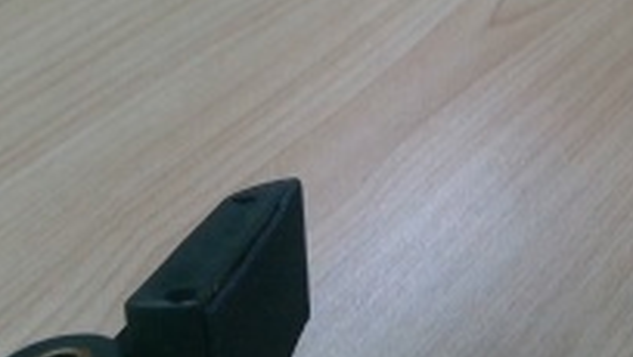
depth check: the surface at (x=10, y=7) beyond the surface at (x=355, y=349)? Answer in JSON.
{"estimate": true}

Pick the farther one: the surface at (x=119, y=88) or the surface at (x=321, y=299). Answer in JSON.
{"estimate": "surface at (x=119, y=88)"}

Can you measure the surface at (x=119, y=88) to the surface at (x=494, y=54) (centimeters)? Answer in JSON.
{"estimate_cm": 10.0}

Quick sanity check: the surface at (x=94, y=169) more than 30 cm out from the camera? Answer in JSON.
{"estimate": false}

